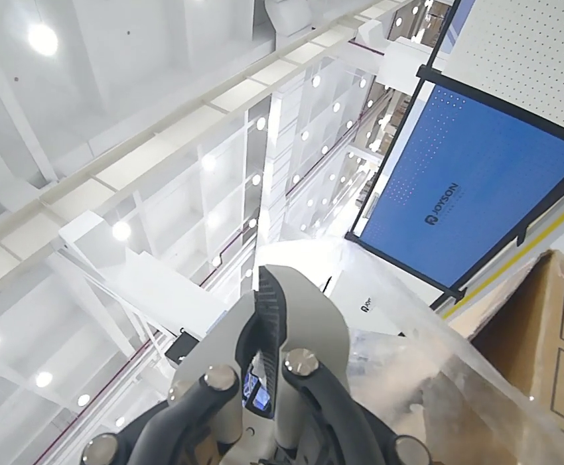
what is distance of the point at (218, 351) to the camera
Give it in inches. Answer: 3.8 in
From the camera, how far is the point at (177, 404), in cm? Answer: 7.5 cm
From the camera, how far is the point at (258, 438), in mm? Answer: 285 mm
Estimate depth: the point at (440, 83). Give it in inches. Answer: 66.5 in
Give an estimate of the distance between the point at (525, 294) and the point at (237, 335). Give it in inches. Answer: 6.9 in
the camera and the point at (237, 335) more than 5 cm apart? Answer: yes
